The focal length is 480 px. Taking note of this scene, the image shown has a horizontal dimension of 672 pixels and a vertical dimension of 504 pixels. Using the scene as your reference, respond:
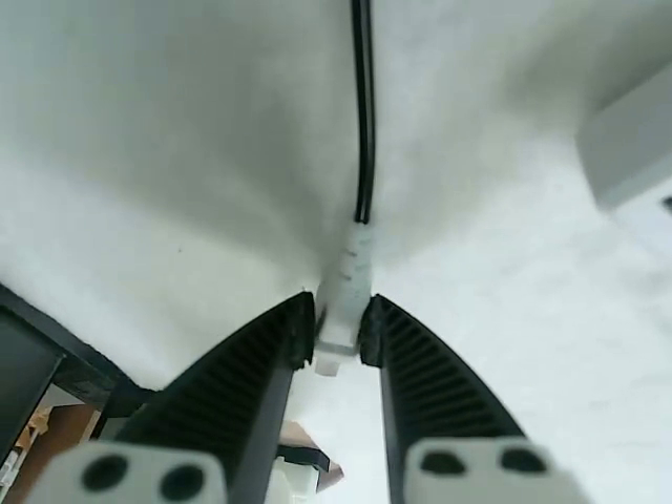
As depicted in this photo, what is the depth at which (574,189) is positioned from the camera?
4.14 inches

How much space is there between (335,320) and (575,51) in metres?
0.079

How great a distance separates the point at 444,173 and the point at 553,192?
2.4 cm

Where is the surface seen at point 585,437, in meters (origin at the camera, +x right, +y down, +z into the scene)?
(0.099, 0.074, 0.185)

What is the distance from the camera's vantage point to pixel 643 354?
5.64 inches

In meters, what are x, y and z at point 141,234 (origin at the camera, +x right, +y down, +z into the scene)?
(-0.054, -0.003, 0.138)

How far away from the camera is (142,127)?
0.110 metres

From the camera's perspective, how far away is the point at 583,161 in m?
0.089

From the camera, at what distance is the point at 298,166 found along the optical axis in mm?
112

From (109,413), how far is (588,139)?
0.235 metres

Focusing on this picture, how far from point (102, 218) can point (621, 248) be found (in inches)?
5.35

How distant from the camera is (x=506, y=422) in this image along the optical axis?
0.086 m

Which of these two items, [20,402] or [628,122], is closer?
[628,122]

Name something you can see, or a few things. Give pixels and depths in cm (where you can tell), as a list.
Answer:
- thin black cord (362,105)
- small white plug (341,289): 12.3 cm
- white tabletop (159,158): 11.6 cm

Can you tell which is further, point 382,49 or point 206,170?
point 206,170

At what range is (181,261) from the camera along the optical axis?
14.4 cm

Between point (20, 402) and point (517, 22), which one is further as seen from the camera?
point (20, 402)

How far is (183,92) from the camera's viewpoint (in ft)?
0.335
